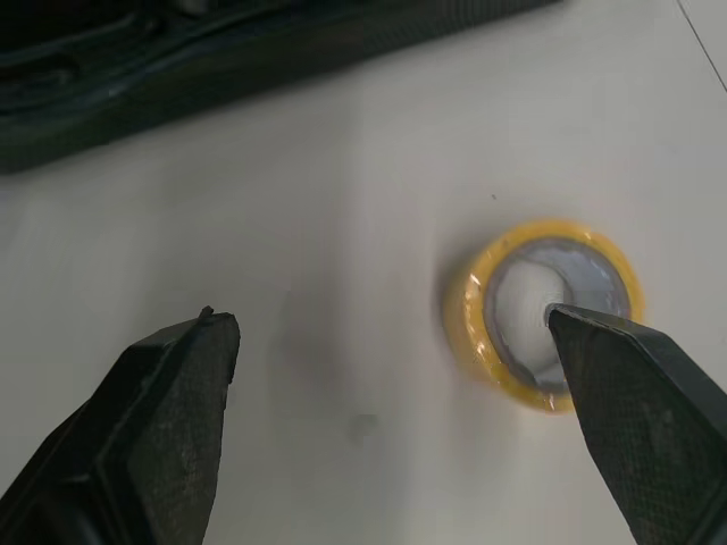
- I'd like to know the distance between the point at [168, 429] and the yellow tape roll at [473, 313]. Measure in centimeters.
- About 7.7 centimeters
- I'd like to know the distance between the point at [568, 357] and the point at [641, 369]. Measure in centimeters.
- About 2.5 centimeters
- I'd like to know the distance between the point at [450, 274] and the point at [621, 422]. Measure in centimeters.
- About 6.6 centimeters
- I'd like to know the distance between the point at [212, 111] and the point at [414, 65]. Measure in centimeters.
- About 6.3 centimeters
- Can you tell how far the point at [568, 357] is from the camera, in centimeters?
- About 9.2 centimeters
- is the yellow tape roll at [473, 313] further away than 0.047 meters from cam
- Yes
